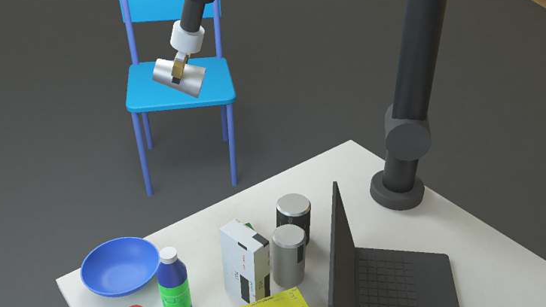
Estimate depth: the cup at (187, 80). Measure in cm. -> Approx. 115.7 centimetres
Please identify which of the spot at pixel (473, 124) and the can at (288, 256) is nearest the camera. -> The can at (288, 256)
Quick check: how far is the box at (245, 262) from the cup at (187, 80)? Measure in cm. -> Approx. 45.3 centimetres
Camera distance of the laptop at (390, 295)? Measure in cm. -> Approx. 100.1 centimetres
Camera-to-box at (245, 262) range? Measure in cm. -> Approx. 92.4 centimetres
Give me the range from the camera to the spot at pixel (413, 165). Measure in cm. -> Approx. 118.3 centimetres
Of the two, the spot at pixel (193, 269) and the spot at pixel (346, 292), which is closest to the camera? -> The spot at pixel (346, 292)
